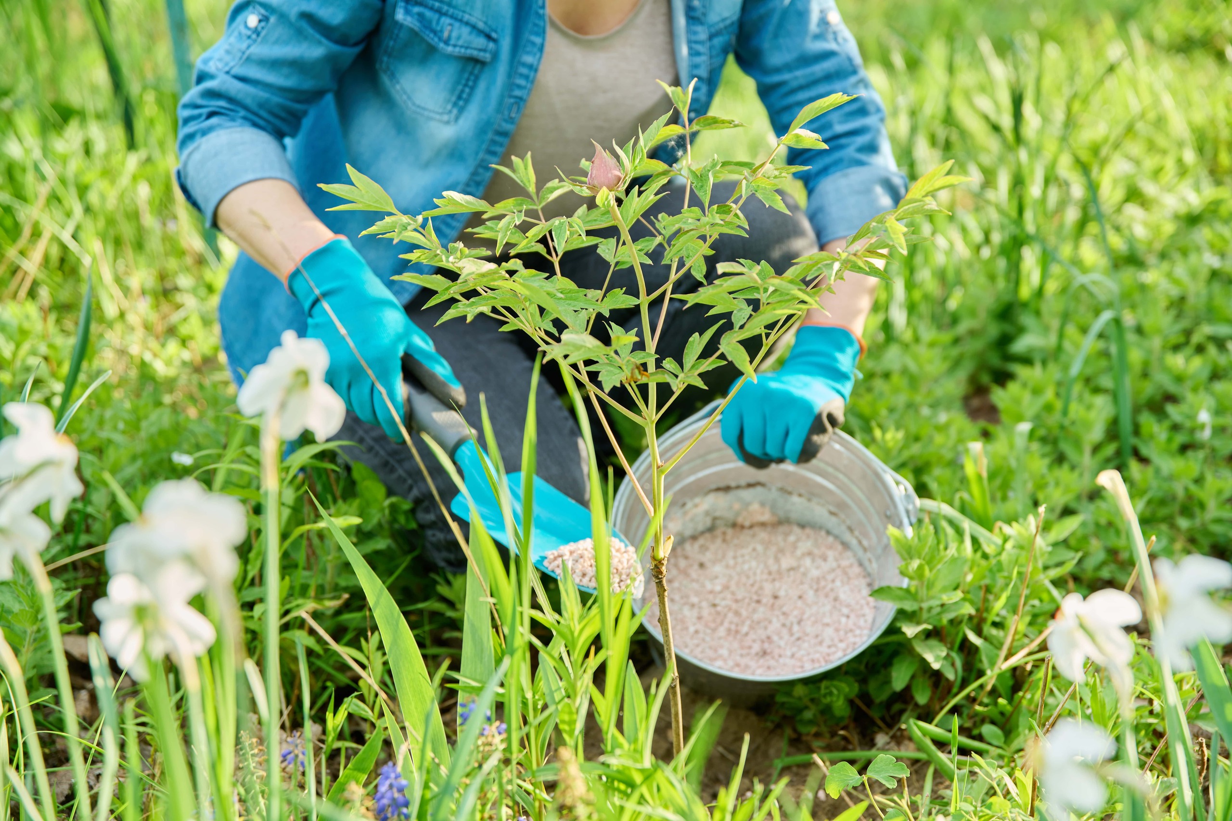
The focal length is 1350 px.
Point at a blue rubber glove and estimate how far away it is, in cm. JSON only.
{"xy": [368, 336], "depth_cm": 126.8}
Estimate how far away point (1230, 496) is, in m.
1.507
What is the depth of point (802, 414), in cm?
130.2
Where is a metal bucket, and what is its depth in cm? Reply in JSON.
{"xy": [792, 499], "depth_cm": 155.2}
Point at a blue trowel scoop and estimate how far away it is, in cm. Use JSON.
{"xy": [472, 461], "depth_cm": 124.4}
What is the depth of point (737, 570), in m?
1.476
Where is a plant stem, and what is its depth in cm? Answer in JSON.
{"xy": [662, 600], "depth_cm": 106.6}
